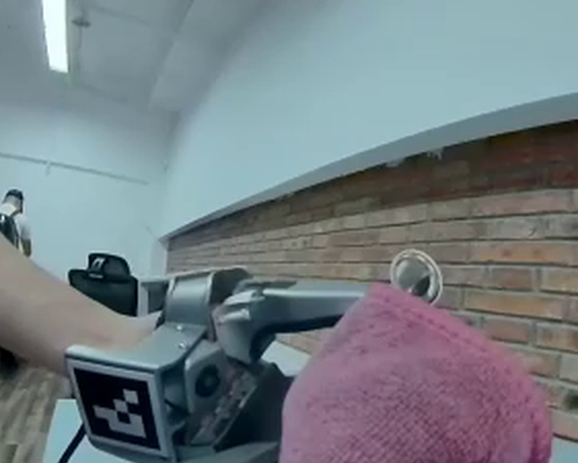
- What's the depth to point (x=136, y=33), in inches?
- Approx. 113.6 in.
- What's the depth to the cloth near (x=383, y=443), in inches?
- Approx. 2.4 in.
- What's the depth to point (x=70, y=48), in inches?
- Approx. 112.8 in.
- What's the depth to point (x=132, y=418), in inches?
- Approx. 5.5 in.
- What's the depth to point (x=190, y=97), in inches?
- Approx. 153.5 in.
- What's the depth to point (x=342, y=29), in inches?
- Approx. 47.3 in.
